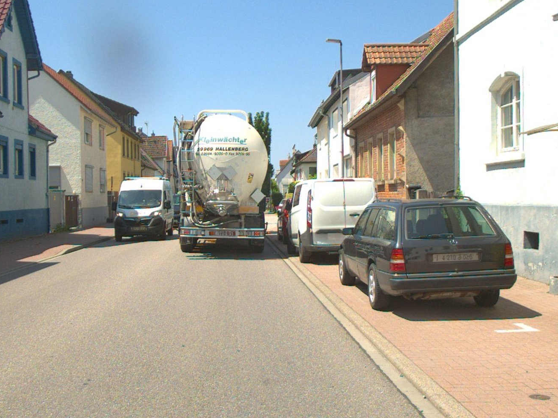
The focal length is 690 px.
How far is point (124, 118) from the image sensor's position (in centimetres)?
6051

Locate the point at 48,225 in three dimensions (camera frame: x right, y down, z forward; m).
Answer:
(-10.65, 0.73, 31.39)

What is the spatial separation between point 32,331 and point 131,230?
19.6m

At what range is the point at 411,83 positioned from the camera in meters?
20.8

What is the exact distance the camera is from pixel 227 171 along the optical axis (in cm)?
1790

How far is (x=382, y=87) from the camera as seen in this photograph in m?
26.0

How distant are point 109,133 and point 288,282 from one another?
42657 millimetres

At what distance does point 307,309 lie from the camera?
9866mm

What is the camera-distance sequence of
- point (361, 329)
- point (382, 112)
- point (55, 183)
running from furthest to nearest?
point (55, 183), point (382, 112), point (361, 329)

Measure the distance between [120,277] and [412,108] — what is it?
11.3m

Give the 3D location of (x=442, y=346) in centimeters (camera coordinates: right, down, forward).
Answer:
(169, 136, 722)

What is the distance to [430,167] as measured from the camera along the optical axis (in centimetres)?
2140

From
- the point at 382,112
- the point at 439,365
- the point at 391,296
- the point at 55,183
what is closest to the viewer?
the point at 439,365

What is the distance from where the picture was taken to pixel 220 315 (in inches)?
363

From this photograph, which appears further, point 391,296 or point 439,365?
point 391,296

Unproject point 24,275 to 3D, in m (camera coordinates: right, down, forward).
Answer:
(-5.61, 1.40, 14.90)

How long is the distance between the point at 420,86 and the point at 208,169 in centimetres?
762

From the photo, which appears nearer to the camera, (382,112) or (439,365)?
(439,365)

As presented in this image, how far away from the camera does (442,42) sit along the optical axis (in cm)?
2078

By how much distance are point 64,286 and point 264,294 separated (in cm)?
377

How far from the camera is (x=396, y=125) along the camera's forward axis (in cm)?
2293

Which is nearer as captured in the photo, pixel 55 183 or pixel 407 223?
pixel 407 223

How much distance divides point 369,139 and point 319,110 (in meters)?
11.9
